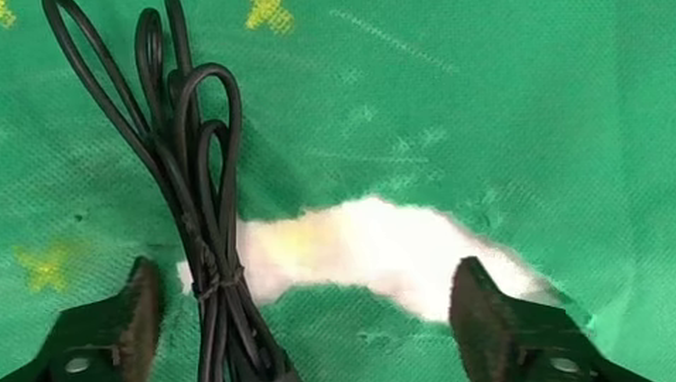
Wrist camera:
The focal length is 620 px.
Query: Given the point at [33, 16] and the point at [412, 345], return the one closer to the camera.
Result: Looking at the point at [33, 16] and the point at [412, 345], the camera sits closer to the point at [33, 16].
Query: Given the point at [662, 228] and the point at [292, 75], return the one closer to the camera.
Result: Looking at the point at [662, 228] and the point at [292, 75], the camera sits closer to the point at [292, 75].
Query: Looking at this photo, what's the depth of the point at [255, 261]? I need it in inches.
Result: The point at [255, 261] lies at roughly 6.4 in from the camera.
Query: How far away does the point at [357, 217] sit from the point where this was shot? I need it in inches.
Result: Looking through the camera, the point at [357, 217] is about 6.6 in away.
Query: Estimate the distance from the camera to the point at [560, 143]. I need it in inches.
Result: The camera is separated from the point at [560, 143] by 7.1 in.
